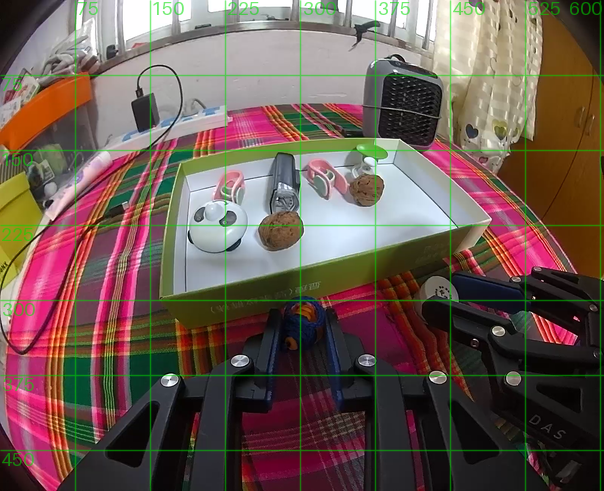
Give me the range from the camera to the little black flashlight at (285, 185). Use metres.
0.164 m
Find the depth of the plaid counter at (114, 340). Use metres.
0.109 m
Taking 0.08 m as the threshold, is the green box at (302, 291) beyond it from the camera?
yes
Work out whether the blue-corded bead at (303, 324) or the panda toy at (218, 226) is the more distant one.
the panda toy
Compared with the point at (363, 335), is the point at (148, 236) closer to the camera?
no
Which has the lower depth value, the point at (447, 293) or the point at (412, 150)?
the point at (447, 293)
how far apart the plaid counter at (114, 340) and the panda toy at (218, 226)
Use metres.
0.109 m
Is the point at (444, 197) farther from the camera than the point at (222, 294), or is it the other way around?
the point at (444, 197)
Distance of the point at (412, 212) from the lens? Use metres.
0.196 m
